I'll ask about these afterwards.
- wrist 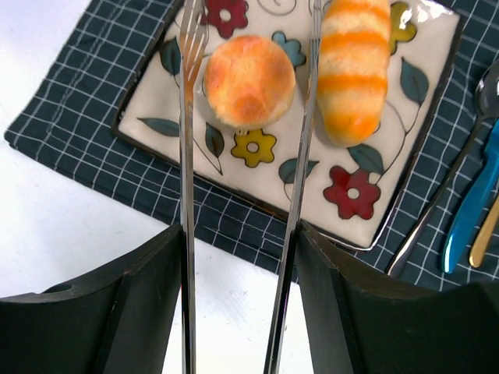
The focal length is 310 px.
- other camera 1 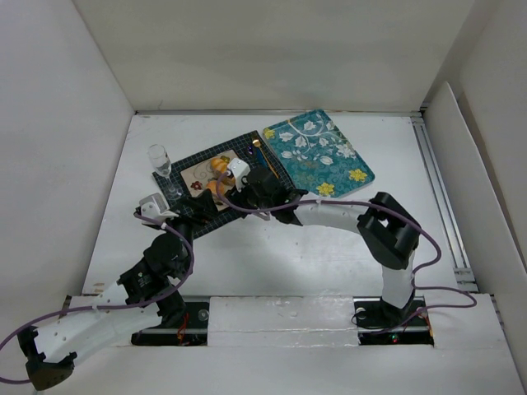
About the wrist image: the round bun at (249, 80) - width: 6.3 cm
